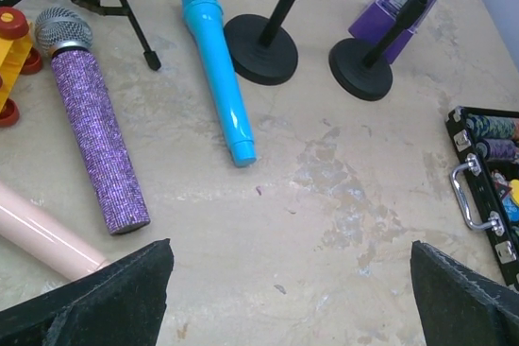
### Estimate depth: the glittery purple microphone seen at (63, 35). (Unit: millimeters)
approx. 388 mm

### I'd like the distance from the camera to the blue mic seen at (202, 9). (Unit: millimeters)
approx. 484 mm

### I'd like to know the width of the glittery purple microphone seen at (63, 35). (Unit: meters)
approx. 0.039 m

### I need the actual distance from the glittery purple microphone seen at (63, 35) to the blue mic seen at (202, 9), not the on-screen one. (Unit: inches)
approx. 6.2 in

